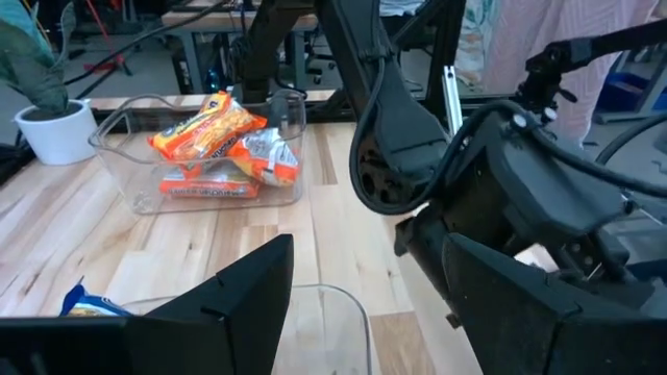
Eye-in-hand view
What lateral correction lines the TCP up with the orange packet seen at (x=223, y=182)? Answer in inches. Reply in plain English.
To line the gripper up with the orange packet seen at (x=223, y=182), it needs to move 6.5 in to the left.
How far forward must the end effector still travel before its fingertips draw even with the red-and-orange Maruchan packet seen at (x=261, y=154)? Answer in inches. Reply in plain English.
The forward offset of the red-and-orange Maruchan packet seen at (x=261, y=154) from the gripper's fingertips along the tool axis is 13.4 in.
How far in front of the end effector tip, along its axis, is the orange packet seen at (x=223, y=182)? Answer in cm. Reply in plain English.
The orange packet seen at (x=223, y=182) lies ahead of the gripper tips, along the gripper axis, by 33.4 cm.
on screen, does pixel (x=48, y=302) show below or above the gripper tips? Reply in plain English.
Pixel (x=48, y=302) appears below the gripper tips in the image.
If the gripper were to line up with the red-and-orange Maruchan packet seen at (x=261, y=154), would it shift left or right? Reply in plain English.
In the photo, the red-and-orange Maruchan packet seen at (x=261, y=154) is found to the left of the gripper.
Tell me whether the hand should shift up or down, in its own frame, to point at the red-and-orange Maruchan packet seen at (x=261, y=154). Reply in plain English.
To aim directly at the red-and-orange Maruchan packet seen at (x=261, y=154), the end effector must shift, in its own frame, down.
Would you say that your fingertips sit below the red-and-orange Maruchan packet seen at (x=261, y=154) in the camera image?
Yes.
